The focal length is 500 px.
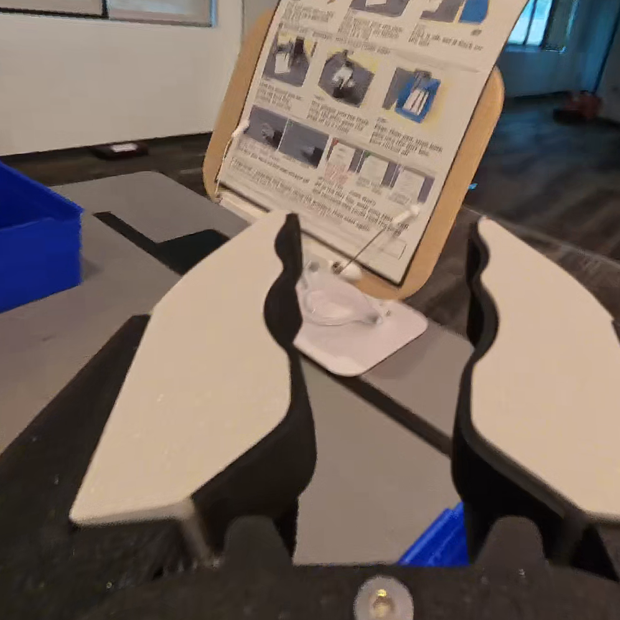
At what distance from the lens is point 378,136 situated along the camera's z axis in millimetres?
452

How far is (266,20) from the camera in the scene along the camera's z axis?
54.9 centimetres

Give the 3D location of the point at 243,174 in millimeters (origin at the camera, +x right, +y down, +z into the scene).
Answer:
(-70, -158, 575)

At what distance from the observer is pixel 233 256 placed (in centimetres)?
11.0

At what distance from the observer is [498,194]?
3.266 m

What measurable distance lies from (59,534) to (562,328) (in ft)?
0.257

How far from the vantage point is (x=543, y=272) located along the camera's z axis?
9.7cm

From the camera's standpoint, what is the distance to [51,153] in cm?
305.0

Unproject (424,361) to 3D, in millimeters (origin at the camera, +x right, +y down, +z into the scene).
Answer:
(139, 56, 580)

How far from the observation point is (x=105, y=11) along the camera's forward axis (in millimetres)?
2924

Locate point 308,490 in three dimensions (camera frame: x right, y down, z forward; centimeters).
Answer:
(0.5, 14.5, 43.8)

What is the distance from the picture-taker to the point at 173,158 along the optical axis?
325.6 cm

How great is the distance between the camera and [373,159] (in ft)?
1.497
